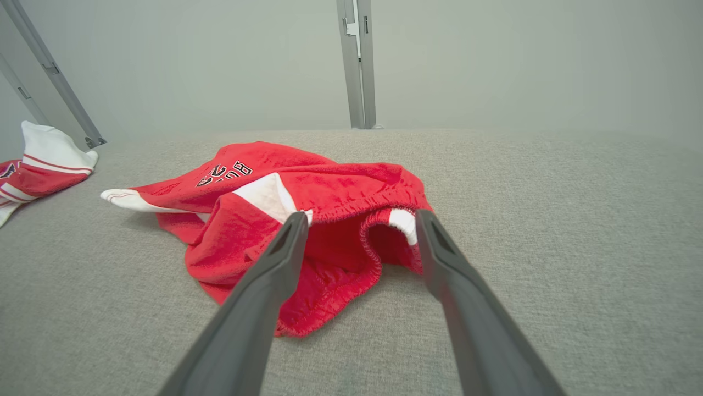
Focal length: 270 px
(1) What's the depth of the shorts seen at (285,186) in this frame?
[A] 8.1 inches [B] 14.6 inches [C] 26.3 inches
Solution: A
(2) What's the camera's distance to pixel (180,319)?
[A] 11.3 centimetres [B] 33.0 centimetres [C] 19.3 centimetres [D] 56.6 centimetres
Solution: C
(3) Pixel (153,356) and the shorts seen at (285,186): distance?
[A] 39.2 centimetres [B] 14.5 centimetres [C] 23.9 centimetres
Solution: B
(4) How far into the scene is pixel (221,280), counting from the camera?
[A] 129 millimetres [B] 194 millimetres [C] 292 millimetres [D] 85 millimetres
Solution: B
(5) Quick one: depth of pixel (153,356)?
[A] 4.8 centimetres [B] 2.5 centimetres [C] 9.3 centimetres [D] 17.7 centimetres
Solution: D
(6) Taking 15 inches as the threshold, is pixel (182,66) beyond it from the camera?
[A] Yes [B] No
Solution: A
